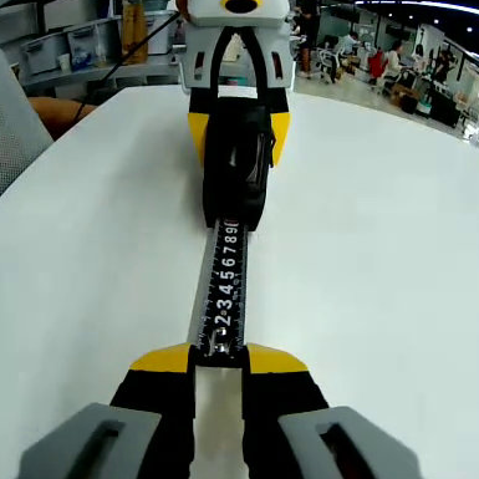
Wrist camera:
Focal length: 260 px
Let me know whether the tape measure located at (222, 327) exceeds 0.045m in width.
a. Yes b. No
b. No
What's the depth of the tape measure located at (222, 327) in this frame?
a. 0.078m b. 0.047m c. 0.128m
c. 0.128m
